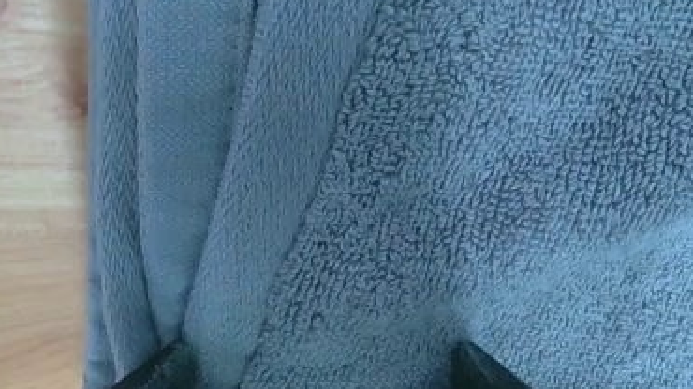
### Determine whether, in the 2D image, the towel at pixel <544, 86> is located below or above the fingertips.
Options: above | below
above

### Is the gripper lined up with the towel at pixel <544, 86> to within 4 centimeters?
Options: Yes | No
No

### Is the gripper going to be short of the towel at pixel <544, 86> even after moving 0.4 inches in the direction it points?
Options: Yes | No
Yes

